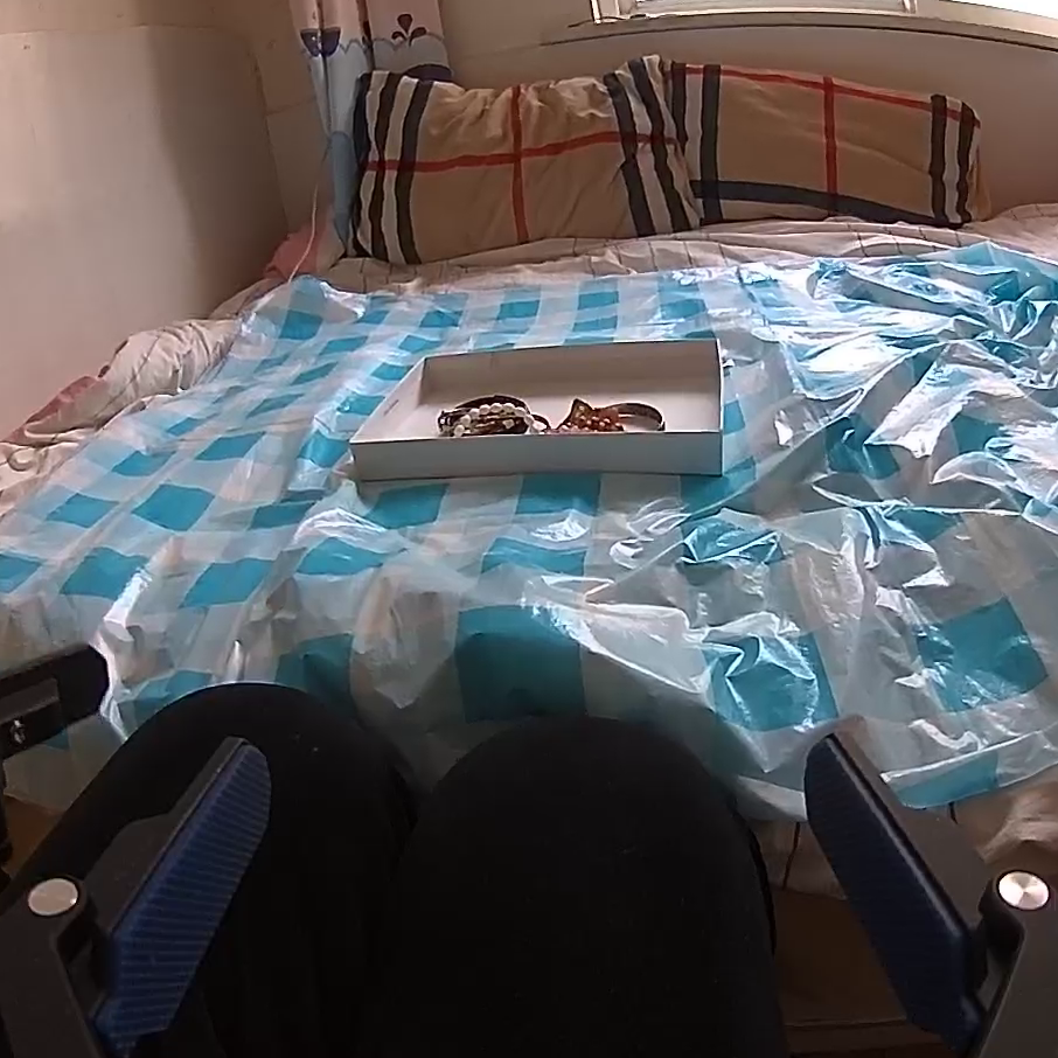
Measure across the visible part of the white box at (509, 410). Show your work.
Physical size ≈ 30.1 cm
Edge pixels: (375, 412), (721, 407)
Size in pixels = sqrt((721 - 375)^2 + (412 - 407)^2) = 346 px
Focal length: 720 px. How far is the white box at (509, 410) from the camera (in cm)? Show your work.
Depth = focal length * physical size / size in pixels = 720 * 30.1 / 346 = 62.6 cm
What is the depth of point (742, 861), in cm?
21.5
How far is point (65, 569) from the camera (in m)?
0.458
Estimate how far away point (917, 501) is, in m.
0.409
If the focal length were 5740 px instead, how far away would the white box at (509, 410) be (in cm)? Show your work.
Depth = focal length * physical size / size in pixels = 5740 * 30.1 / 346 = 499.3 cm
